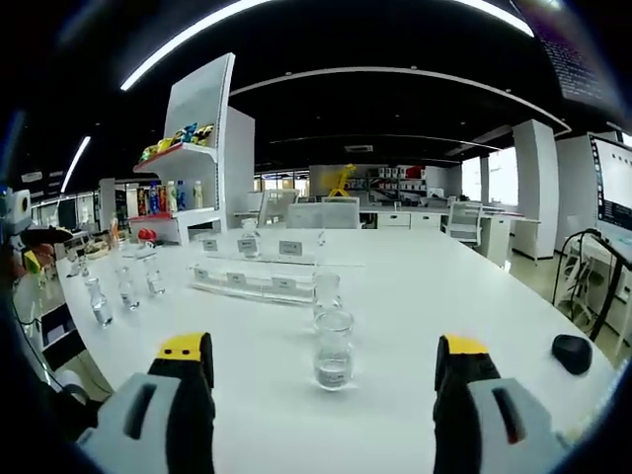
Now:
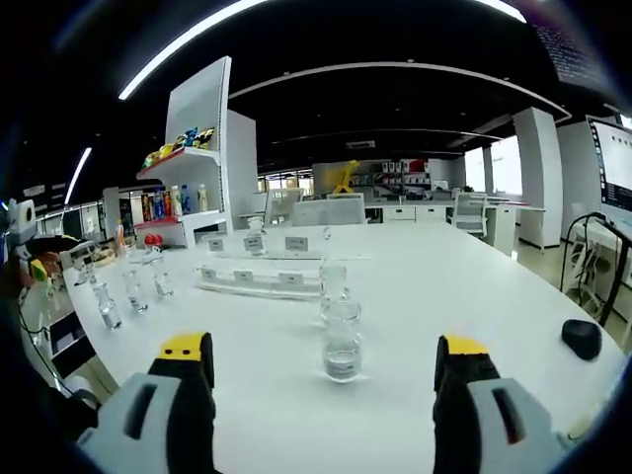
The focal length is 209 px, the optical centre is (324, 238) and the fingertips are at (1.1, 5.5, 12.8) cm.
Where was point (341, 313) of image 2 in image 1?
[334, 323]
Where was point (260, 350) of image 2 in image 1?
[251, 354]
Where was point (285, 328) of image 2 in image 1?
[277, 332]
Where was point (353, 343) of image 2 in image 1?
[344, 352]
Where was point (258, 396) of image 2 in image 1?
[250, 400]
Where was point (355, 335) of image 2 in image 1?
[347, 345]
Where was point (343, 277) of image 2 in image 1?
[336, 286]
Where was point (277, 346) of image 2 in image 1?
[269, 350]
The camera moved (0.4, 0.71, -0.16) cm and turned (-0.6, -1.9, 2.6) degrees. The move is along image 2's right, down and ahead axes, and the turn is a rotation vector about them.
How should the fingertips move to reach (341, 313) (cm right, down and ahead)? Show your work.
In image 1: (334, 323)
Lens distortion: small
Without the rotation = (334, 323) rotated by (0.6, 1.9, -2.6) degrees = (345, 320)
Shift in y = 320 - 313 = 7 px, too small to triangulate
Depth by eye ≈ 18.1 cm
Right of the camera ≈ 1.6 cm
Down from the camera ≈ 6.8 cm
From the fingertips = (right, down, depth) - fingertips = (1.6, 6.8, 18.1) - (1.1, 5.5, 12.8) = (0.5, 1.3, 5.3) cm
If I closed now, would that point be between the fingertips? no
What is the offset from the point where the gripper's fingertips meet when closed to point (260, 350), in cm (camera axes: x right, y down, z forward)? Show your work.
In image 1: (251, 354)
Lens distortion: too large to triangulate
Depth by eye ≈ 25.1 cm
Right of the camera ≈ -8.9 cm
Down from the camera ≈ 15.6 cm
From the fingertips = (right, down, depth) - fingertips = (-8.9, 15.6, 25.1) - (1.1, 5.5, 12.8) = (-10.0, 10.1, 12.3) cm
If I closed now, would that point be between the fingertips? no
